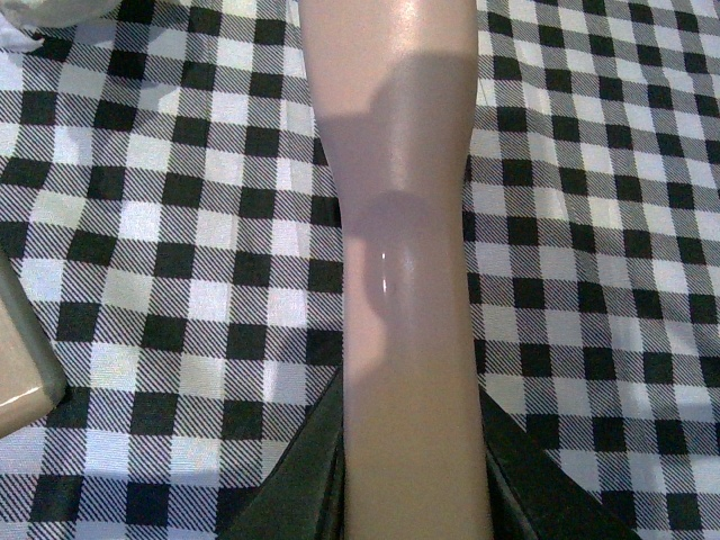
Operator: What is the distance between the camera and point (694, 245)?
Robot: 15.9 centimeters
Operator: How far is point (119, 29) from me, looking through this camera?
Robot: 14.3 centimeters
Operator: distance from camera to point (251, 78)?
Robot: 14.6 centimeters
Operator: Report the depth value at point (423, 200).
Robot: 8.3 centimeters
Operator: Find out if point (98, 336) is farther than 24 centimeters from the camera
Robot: Nope
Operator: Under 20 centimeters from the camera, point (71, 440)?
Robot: Yep
